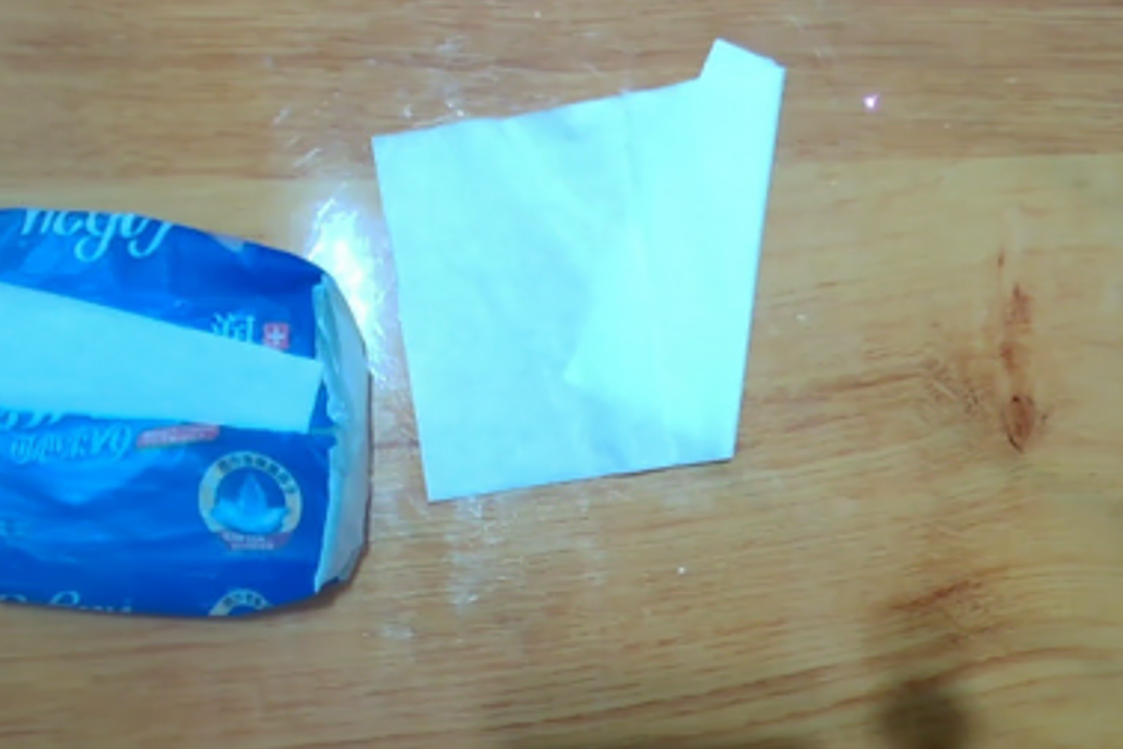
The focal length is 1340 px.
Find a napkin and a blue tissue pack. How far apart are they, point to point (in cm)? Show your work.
Napkin: pixel (580, 283), depth ≈ 42.3 cm
Blue tissue pack: pixel (99, 432), depth ≈ 38.5 cm
Difference in the image plane ≈ 14.9 cm
Depth difference = 42.3 − 38.5 = 3.8 cm
Distance = √(difference in the image plane² + depth difference²) = √(14.9² + 3.8²) = 15.4 cm
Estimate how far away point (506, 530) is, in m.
0.43
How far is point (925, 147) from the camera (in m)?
0.42
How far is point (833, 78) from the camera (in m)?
0.42
